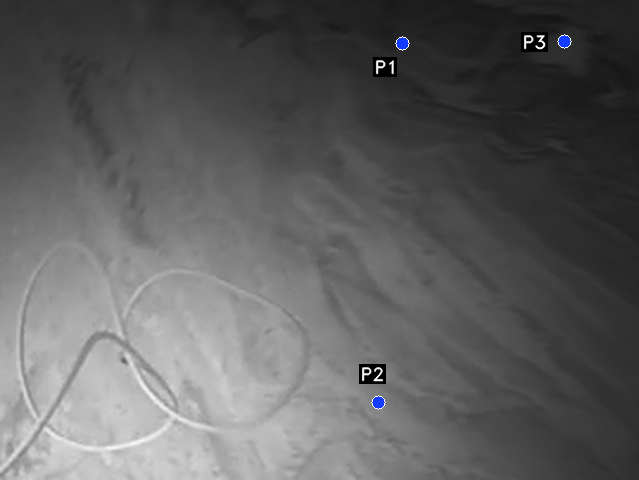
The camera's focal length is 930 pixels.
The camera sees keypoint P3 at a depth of three hundred six millimetres.
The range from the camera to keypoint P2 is two hundred seventy-eight millimetres.
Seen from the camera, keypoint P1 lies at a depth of three hundred thirty-nine millimetres.
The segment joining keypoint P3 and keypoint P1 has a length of sixty-one millimetres.
